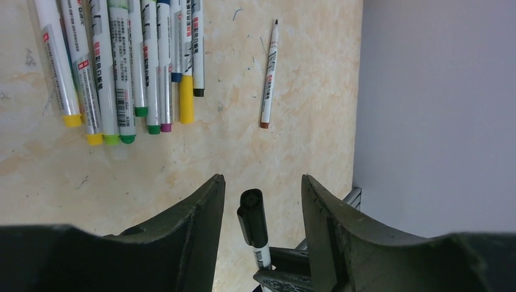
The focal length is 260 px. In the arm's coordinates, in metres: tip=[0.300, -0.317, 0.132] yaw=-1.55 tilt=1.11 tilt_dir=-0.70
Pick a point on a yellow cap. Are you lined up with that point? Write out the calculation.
Yellow cap: at (72, 120)
Going straight down, the gripper lands at: (149, 157)
Gap right in the picture ≈ -0.056 m
Gap up in the picture ≈ 0.033 m
Picture right, in the arm's axes = (cos(yaw), sin(yaw)) = (cos(-1.55), sin(-1.55)) = (0.021, -1.000)
Picture up, in the arm's axes = (-sin(yaw), cos(yaw)) = (1.000, 0.021)
Move = gap right * picture right + gap up * picture up = -0.056 * (0.021, -1.000) + 0.033 * (1.000, 0.021) = (0.032, 0.057) m
New position = tip + move = (0.300, -0.317) + (0.032, 0.057) = (0.332, -0.260) m
Length of the move = sqrt(0.032^2 + 0.057^2) = 0.065 m
Lined up (within 0.02 m)? 0.065 >= 0.02, so no
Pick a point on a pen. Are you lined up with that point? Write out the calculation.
Pen: at (86, 84)
Going straight down, the gripper lands at: (149, 157)
Gap right in the picture ≈ -0.047 m
Gap up in the picture ≈ 0.056 m
Picture right, in the arm's axes = (cos(yaw), sin(yaw)) = (cos(-1.55), sin(-1.55)) = (0.021, -1.000)
Picture up, in the arm's axes = (-sin(yaw), cos(yaw)) = (1.000, 0.021)
Move = gap right * picture right + gap up * picture up = -0.047 * (0.021, -1.000) + 0.056 * (1.000, 0.021) = (0.055, 0.048) m
New position = tip + move = (0.300, -0.317) + (0.055, 0.048) = (0.355, -0.269) m
Length of the move = sqrt(0.055^2 + 0.048^2) = 0.073 m
Lined up (within 0.02 m)? 0.073 >= 0.02, so no
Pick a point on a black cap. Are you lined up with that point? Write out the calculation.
Black cap: at (249, 212)
Going straight down, the gripper lands at: (149, 157)
Gap right in the picture ≈ -0.020 m (measured in the arm's xy plane; from this camera angle, the point appears right of the landing spot)
Gap up in the picture ≈ -0.011 m
Picture right, in the arm's axes = (cos(yaw), sin(yaw)) = (cos(-1.55), sin(-1.55)) = (0.021, -1.000)
Picture up, in the arm's axes = (-sin(yaw), cos(yaw)) = (1.000, 0.021)
Move = gap right * picture right + gap up * picture up = -0.020 * (0.021, -1.000) + (-0.011) * (1.000, 0.021) = (-0.011, 0.020) m
New position = tip + move = (0.300, -0.317) + (-0.011, 0.020) = (0.289, -0.297) m
Length of the move = sqrt((-0.011)^2 + 0.020^2) = 0.023 m
Lined up (within 0.02 m)? 0.023 >= 0.02, so no
